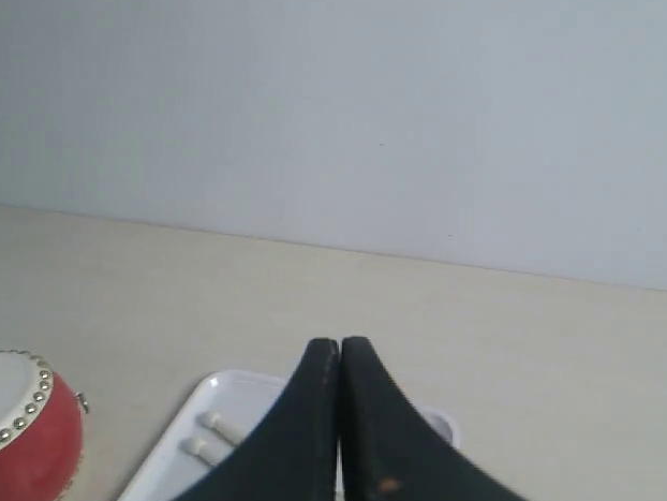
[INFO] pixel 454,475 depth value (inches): 2.7
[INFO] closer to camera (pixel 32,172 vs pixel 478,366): pixel 478,366
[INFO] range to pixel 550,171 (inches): 23.3
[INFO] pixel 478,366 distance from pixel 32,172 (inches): 31.0
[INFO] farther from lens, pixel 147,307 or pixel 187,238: pixel 187,238
